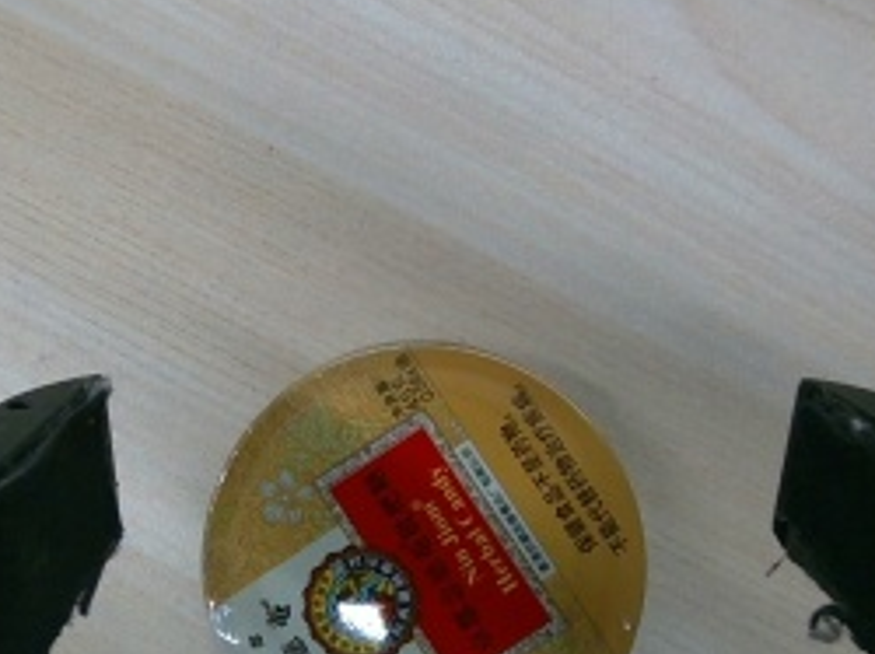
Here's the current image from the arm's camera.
1. width check, the red label vs 1.3 in: is it wider
No
2. How long is the red label in reality? [inches]
1.4 in
3. What's the straight distance from the red label at (404, 498) over to the round herbal candy tin at (425, 547)? [inches]
0.3 in
